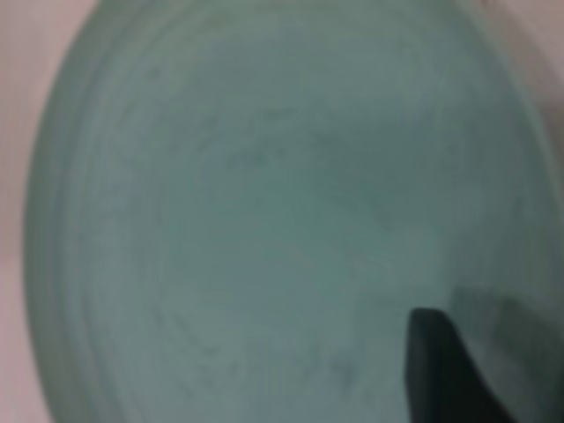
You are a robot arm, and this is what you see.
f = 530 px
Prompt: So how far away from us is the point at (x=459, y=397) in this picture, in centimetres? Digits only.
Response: 9

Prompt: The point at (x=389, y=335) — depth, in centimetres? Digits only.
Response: 14

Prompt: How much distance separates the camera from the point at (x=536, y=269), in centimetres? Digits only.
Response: 12

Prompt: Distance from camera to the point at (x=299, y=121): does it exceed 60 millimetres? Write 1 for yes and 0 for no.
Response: 1

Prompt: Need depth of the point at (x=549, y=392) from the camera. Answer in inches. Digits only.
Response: 5

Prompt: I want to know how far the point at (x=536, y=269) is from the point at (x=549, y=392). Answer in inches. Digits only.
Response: 1

